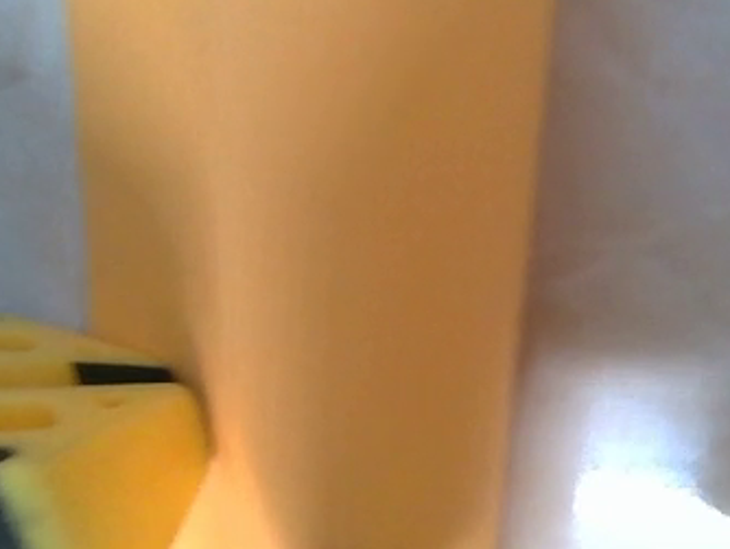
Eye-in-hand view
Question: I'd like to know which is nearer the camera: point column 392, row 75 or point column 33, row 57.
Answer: point column 392, row 75

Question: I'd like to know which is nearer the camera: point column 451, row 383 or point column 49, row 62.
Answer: point column 451, row 383

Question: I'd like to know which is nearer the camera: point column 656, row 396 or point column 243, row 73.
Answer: point column 656, row 396

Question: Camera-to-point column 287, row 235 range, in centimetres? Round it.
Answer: ~13 cm

